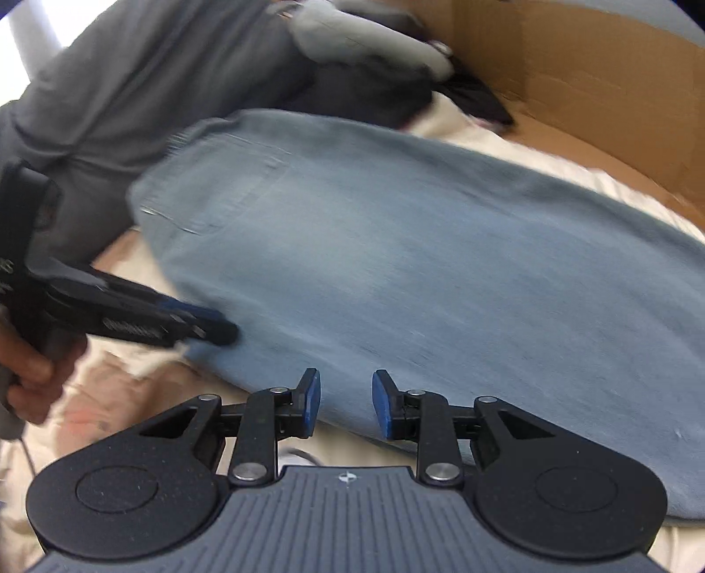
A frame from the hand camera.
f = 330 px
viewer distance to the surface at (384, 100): 349 millimetres
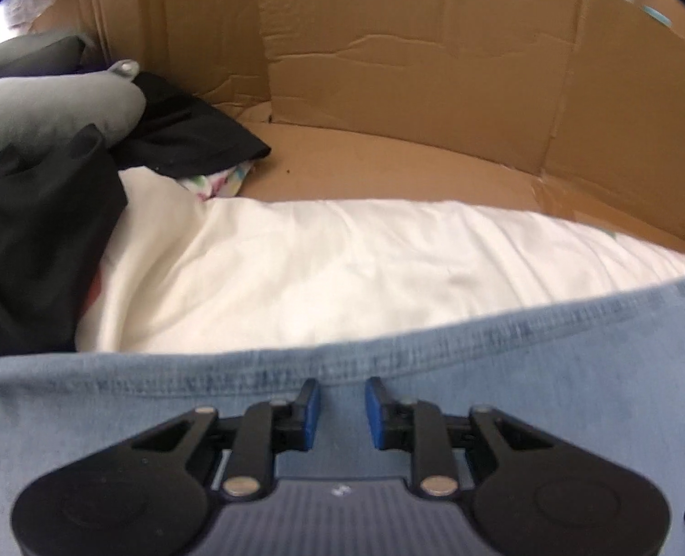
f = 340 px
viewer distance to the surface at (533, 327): 163 millimetres
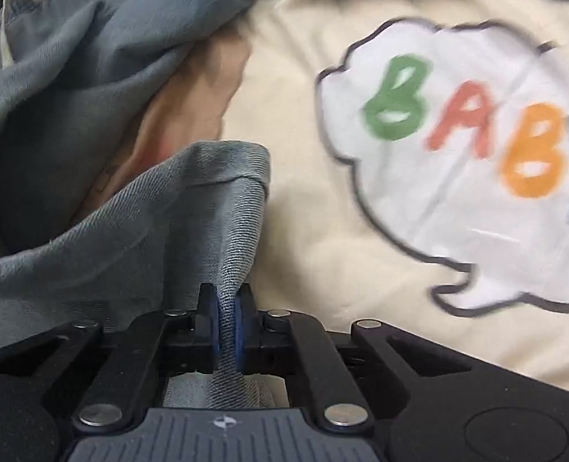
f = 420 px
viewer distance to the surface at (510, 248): 159 millimetres
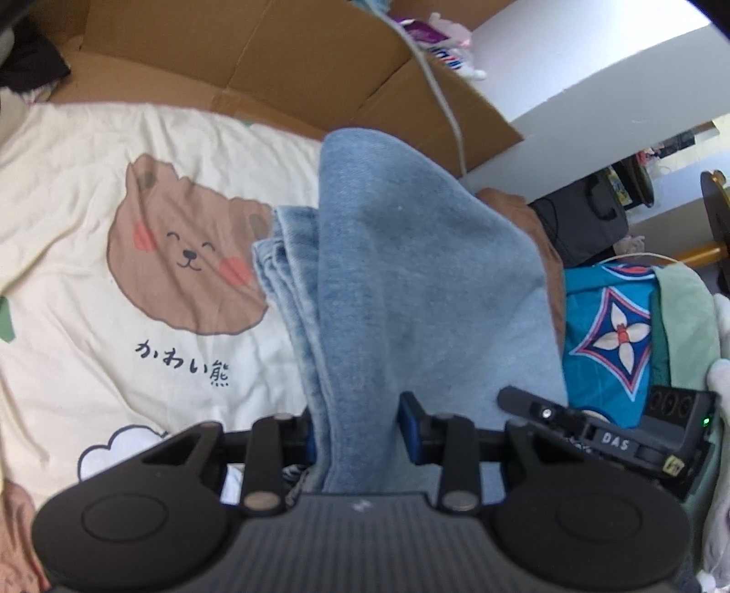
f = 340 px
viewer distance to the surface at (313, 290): 122 millimetres
